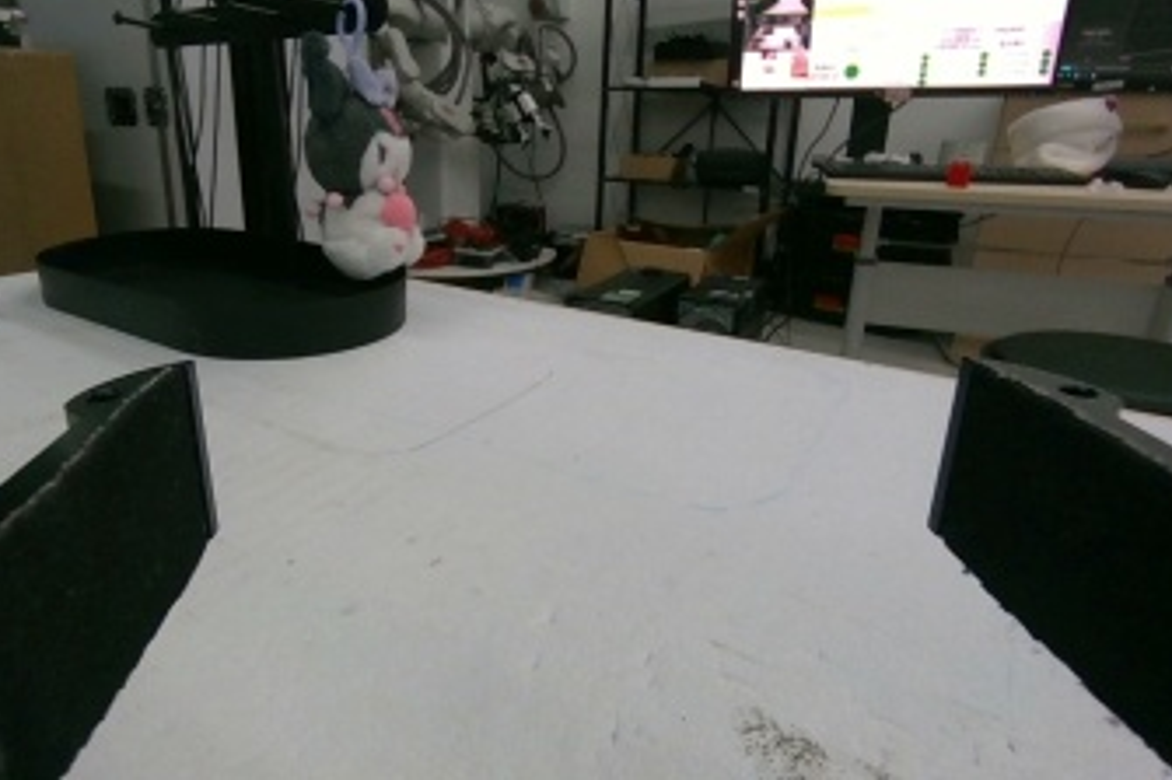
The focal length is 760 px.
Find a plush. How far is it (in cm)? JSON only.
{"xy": [358, 145], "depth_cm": 45.6}
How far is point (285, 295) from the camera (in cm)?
53.9
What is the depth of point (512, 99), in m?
3.078
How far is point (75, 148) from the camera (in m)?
1.941
